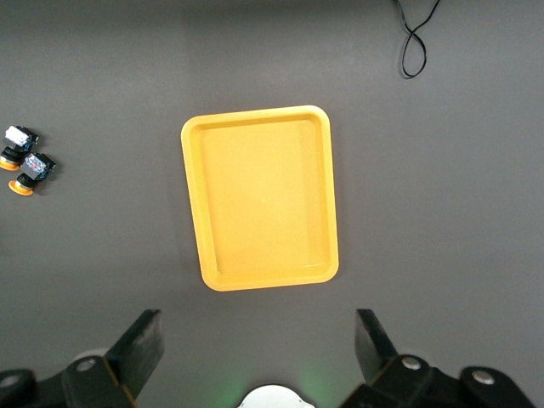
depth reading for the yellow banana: not visible
